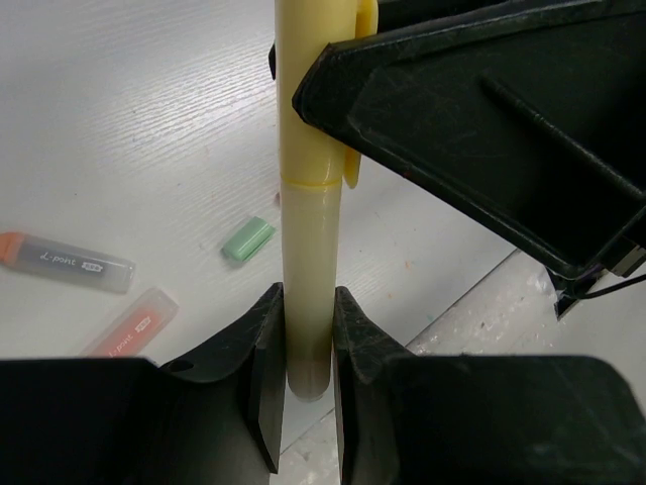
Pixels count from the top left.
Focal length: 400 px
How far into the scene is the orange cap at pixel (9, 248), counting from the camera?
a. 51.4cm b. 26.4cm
b
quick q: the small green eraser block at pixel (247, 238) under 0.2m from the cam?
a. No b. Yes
a
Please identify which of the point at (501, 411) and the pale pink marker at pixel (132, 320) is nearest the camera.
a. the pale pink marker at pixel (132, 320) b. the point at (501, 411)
b
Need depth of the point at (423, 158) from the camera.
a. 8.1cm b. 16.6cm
a
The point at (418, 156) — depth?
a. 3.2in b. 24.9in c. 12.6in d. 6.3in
a
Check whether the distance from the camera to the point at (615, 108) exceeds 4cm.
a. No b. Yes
b
